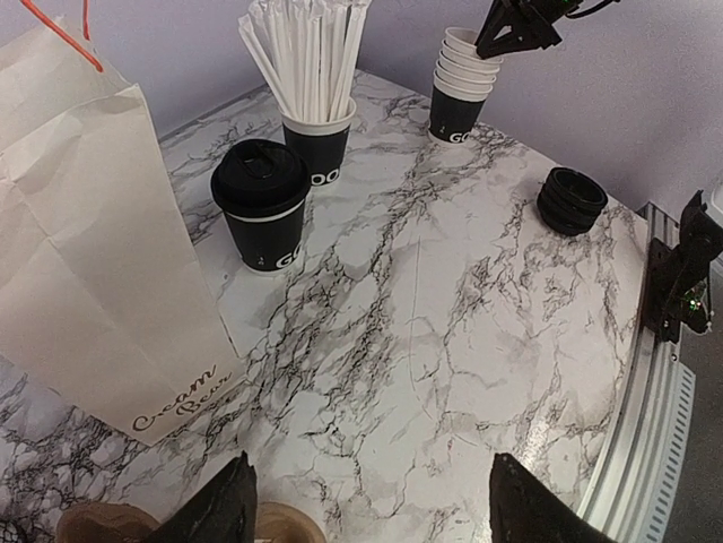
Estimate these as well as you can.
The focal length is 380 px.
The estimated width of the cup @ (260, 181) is 7.8 cm.
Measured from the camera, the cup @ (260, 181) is 29.6 cm away.
